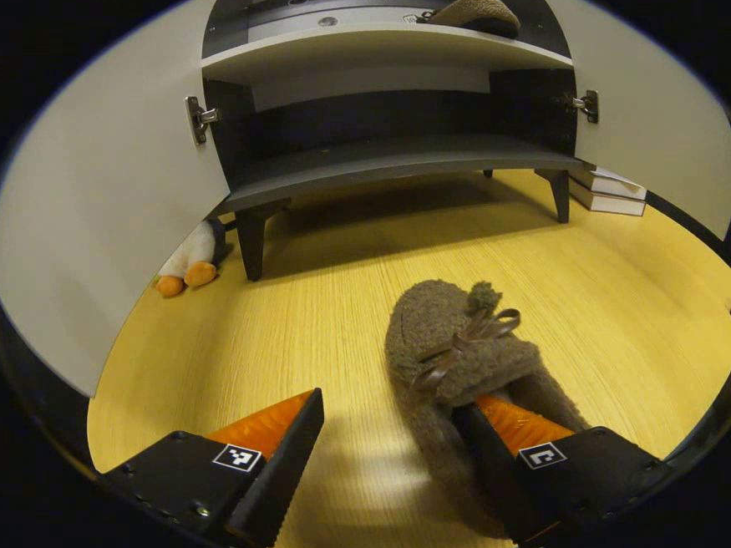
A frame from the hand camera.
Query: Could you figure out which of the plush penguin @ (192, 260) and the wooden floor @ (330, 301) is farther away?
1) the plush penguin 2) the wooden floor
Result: 1
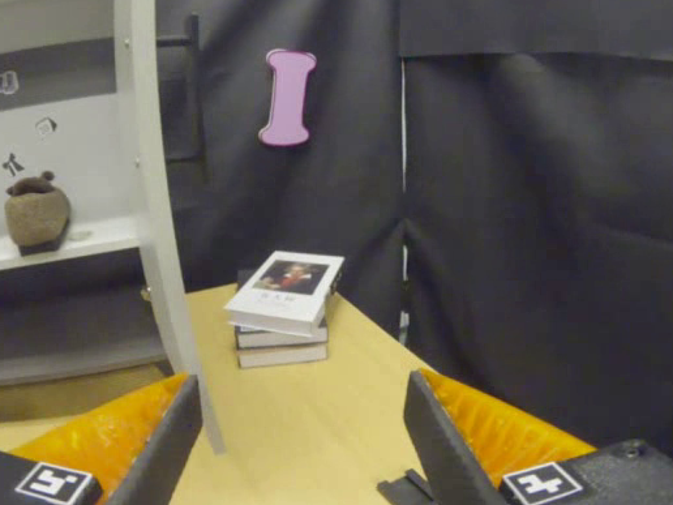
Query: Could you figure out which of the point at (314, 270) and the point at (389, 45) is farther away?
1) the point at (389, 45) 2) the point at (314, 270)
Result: 1
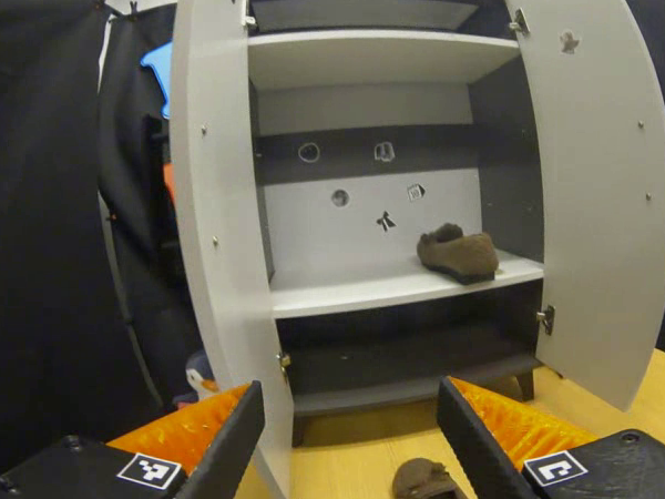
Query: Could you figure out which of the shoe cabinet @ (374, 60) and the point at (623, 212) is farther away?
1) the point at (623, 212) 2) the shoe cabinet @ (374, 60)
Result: 2
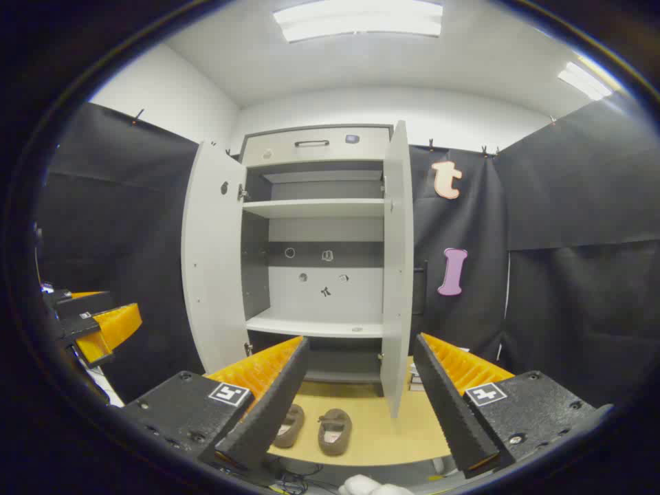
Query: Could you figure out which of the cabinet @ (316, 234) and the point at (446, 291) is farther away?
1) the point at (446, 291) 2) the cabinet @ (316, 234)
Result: 1
